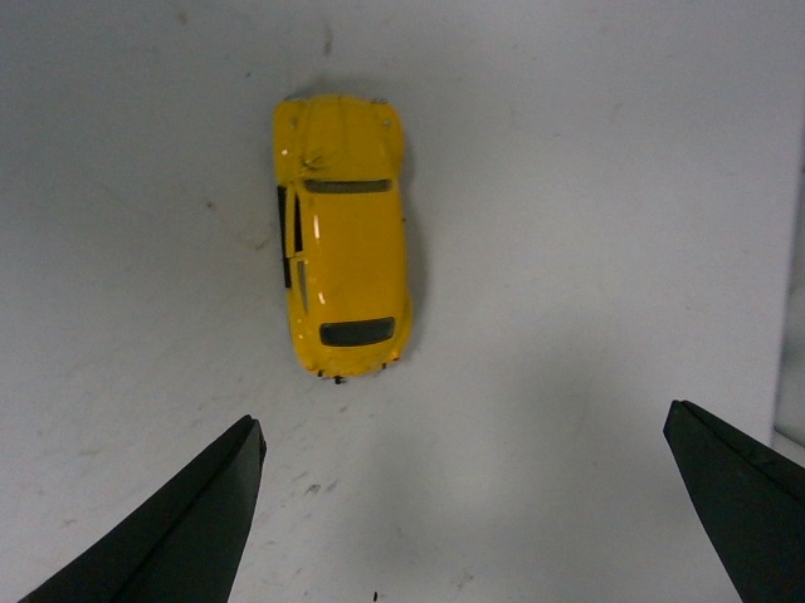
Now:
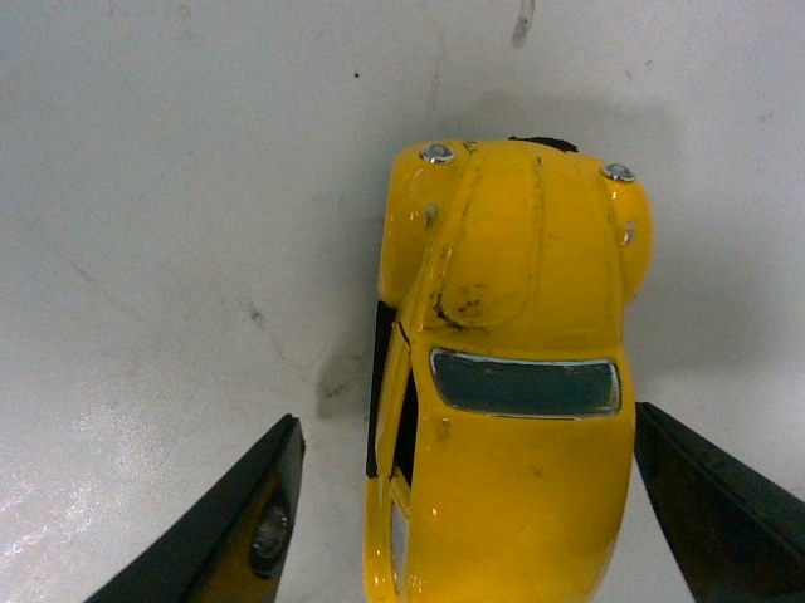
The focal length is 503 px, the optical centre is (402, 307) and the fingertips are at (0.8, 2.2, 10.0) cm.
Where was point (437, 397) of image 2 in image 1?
[307, 192]
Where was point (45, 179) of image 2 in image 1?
[85, 138]
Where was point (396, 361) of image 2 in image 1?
[289, 203]
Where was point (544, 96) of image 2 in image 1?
[345, 77]
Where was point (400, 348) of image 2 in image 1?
[289, 193]
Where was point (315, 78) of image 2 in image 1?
[226, 78]
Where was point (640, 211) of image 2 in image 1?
[392, 115]
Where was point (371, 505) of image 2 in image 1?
[289, 288]
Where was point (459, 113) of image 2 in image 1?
[304, 88]
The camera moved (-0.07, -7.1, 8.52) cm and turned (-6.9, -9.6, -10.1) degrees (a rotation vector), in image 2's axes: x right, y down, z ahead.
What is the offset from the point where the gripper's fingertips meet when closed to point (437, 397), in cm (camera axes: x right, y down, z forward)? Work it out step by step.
In image 1: (307, 192)
Lens distortion: small
With the camera's turn undone = (307, 192) rotated by (6.9, 9.6, 10.1) degrees = (418, 120)
Parallax in y = 120 − 397 = -277 px
Pixels from centre = 120 − 307 = -187 px
Depth = (focal length × move down − pixels from centre × move ahead) ÷ parallax = (503 × (-7.1) − (-187) × 8.52) ÷ (-277) = (-3571.3 − (-1593.24)) ÷ (-277) = -1978.06 ÷ (-277) = 7.1 cm
Right of the camera = (x − centre x) × depth ÷ focal length = (437 − 402) × 7.1 ÷ 503 = 0.5 cm
Down from the camera = (y − centre y) × depth ÷ focal length = (397 − 307) × 7.1 ÷ 503 = 1.3 cm
Offset = (right, down, depth) − fingertips = (0.5, 1.3, 7.1) − (0.8, 2.2, 10.0) = (-0.3, -0.9, -2.9) cm
Is that point where the fingertips would close? no
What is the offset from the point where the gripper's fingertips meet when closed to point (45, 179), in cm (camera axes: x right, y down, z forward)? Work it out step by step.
In image 1: (85, 138)
Lens distortion: small
With the camera's turn undone = (85, 138) rotated by (6.9, 9.6, 10.1) degrees = (216, 39)
Parallax in x = 216 − 45 = 171 px
Pixels from centre = 216 − 402 = -186 px
Depth = (focal length × move right − pixels from centre × move ahead) ÷ parallax = (503 × (-0.07) − (-186) × 8.52) ÷ 171 = (-35.21 − (-1584.72)) ÷ 171 = 1549.51 ÷ 171 = 9.1 cm
Right of the camera = (x − centre x) × depth ÷ focal length = (45 − 402) × 9.1 ÷ 503 = -6.5 cm
Down from the camera = (y − centre y) × depth ÷ focal length = (179 − 307) × 9.1 ÷ 503 = -2.3 cm
Offset = (right, down, depth) − fingertips = (-6.5, -2.3, 9.1) − (0.8, 2.2, 10.0) = (-7.3, -4.5, -0.9) cm
Is that point where the fingertips would close? no
